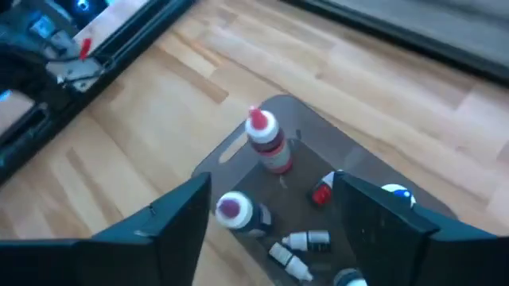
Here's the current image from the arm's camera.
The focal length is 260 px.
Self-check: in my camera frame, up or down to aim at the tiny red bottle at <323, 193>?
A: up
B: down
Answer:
B
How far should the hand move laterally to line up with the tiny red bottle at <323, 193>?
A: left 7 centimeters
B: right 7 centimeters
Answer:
B
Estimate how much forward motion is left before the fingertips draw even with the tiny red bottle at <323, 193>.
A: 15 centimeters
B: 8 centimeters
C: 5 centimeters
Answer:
A
